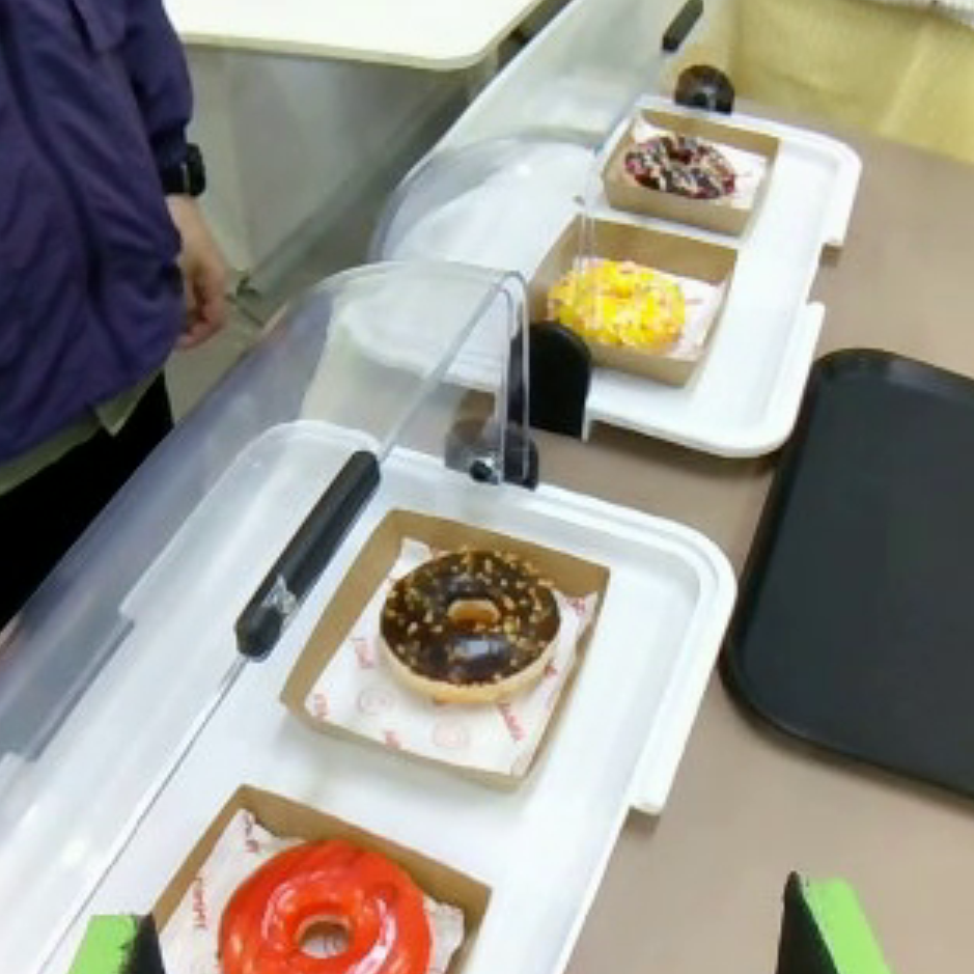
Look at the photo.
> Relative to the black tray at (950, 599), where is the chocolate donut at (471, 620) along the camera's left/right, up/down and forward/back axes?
left 0.290 meters / down 0.010 meters / back 0.030 meters
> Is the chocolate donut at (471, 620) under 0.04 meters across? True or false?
false
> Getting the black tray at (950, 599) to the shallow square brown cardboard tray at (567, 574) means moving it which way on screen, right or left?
left
